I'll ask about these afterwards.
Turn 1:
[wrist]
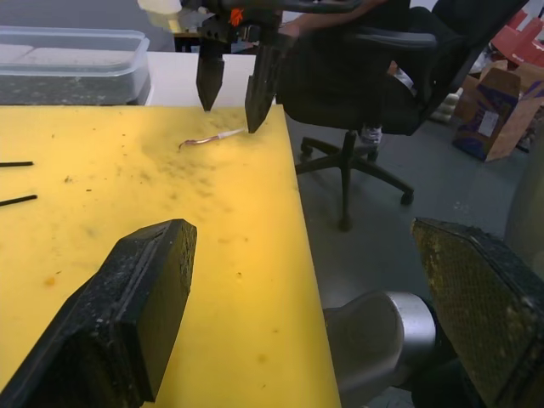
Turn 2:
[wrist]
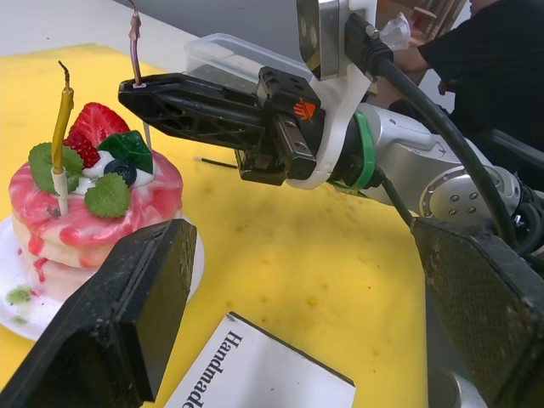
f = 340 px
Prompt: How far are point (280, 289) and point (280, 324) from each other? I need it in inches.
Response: 1.1 in

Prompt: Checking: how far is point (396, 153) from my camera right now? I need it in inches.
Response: 8.8 in

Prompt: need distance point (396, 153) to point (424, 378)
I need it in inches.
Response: 5.9 in

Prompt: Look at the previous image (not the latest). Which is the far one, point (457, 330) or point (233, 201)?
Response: Point (233, 201)

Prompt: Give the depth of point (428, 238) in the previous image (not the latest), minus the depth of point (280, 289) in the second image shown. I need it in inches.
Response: -5.8 in

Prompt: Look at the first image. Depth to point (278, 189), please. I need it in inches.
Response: 9.9 in

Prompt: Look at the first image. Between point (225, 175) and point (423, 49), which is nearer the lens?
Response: Point (225, 175)

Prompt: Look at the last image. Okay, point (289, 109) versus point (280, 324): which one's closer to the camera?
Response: Point (289, 109)

